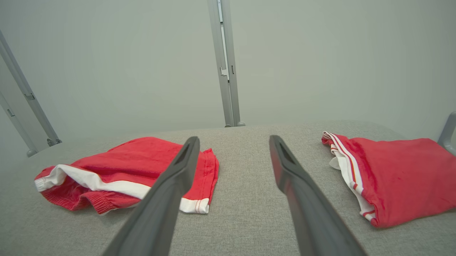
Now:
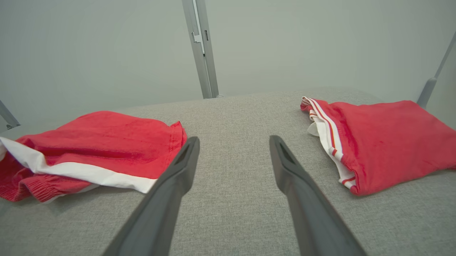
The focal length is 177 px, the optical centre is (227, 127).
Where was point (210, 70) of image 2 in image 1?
[233, 99]
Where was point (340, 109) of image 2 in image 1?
[359, 145]
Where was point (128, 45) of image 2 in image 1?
[162, 76]
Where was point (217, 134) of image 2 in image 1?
[245, 163]
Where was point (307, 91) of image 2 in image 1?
[327, 124]
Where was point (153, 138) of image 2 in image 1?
hidden
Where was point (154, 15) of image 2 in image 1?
[188, 52]
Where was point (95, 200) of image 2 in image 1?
hidden
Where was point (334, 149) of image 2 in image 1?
[355, 183]
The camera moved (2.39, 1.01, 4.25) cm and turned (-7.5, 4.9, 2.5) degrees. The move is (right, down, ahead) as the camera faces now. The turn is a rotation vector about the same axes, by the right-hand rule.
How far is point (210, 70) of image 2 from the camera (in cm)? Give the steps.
In image 1: (233, 99)
Lens distortion: small
Corrected for the turn = (233, 99) rotated by (7.5, -4.9, -2.5) degrees = (216, 75)
Parallax in x = 216 - 210 = 6 px, too small to triangulate
Depth by eye ≈ 73.0 cm
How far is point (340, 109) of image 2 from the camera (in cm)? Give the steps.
In image 1: (359, 145)
Lens distortion: small
Corrected for the turn = (359, 145) rotated by (7.5, -4.9, -2.5) degrees = (337, 116)
Parallax in y = 116 - 109 = 7 px, too small to triangulate
Depth by eye ≈ 28.4 cm
